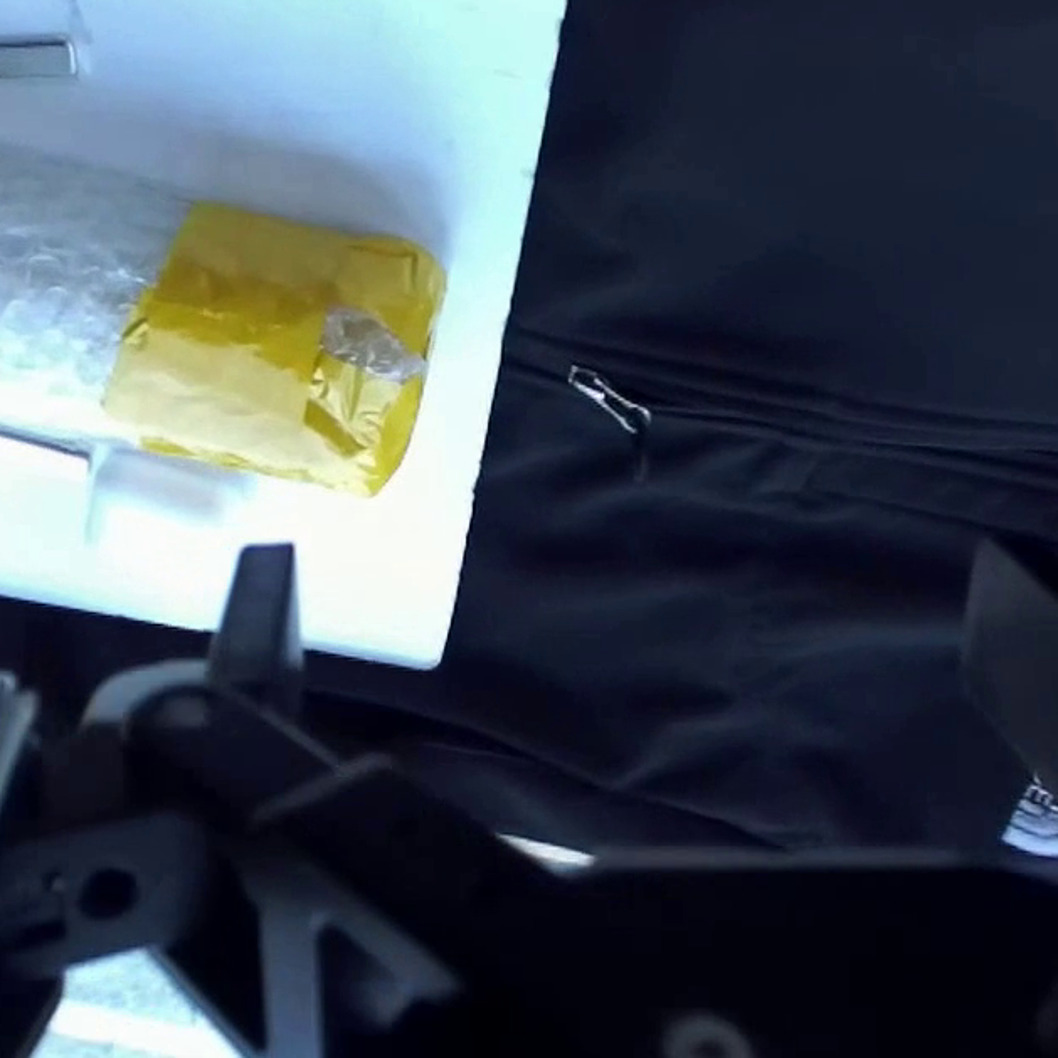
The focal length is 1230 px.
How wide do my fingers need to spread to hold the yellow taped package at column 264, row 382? 77 millimetres
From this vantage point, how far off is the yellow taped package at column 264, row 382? 310 millimetres
